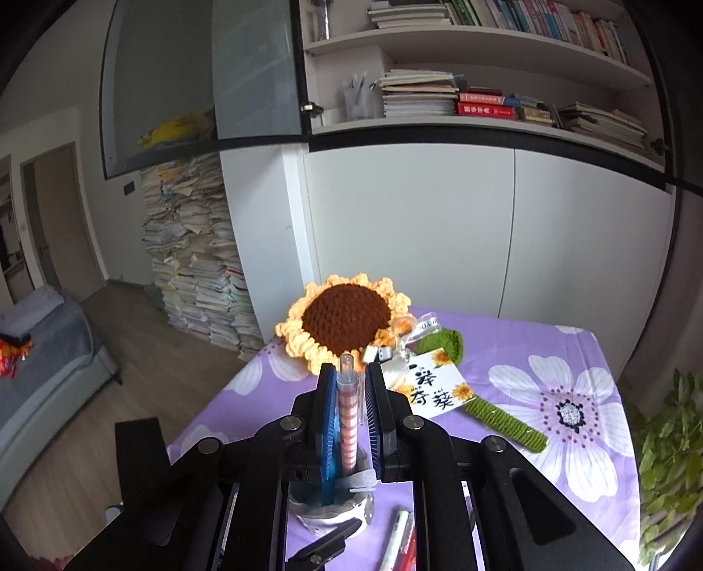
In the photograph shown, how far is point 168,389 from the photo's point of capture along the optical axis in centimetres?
101.9

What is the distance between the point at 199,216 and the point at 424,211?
84.6 cm

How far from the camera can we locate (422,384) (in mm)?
300

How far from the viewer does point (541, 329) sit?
0.39m

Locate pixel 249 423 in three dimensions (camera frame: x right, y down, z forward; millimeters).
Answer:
(-126, 155, 302)

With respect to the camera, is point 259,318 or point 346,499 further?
point 259,318

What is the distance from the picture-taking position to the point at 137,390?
1000 mm

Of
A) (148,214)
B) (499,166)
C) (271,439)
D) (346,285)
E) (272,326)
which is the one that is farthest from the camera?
(148,214)

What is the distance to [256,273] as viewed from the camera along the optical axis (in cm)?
81.2

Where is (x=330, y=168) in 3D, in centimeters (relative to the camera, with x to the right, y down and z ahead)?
(-4.6, -33.3, 62.3)

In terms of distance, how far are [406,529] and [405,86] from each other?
0.80m

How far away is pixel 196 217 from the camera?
934mm

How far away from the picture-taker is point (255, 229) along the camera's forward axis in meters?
0.73

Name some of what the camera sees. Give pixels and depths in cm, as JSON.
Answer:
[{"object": "striped pen", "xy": [347, 422], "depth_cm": 11.6}]

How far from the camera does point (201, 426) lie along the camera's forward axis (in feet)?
0.96

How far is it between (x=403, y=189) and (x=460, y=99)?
0.870 ft

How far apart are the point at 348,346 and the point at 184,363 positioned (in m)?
1.20

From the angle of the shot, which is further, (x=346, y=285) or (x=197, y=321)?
(x=197, y=321)
